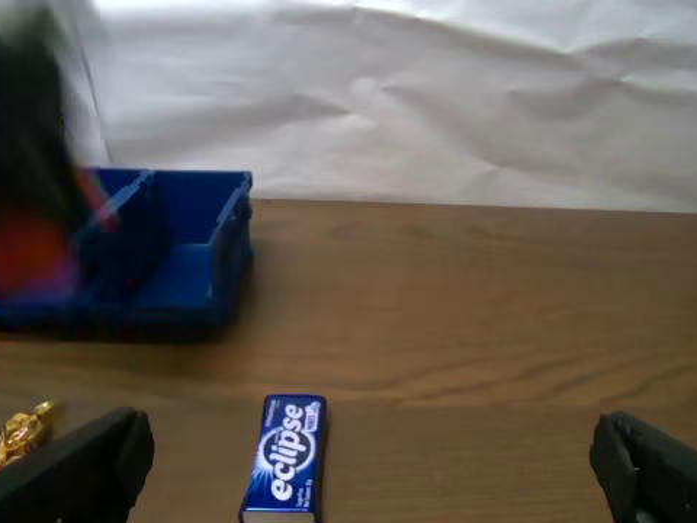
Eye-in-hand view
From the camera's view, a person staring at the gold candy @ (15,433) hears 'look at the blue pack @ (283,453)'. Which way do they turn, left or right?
Right.
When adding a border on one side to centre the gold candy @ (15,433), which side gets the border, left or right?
Left.
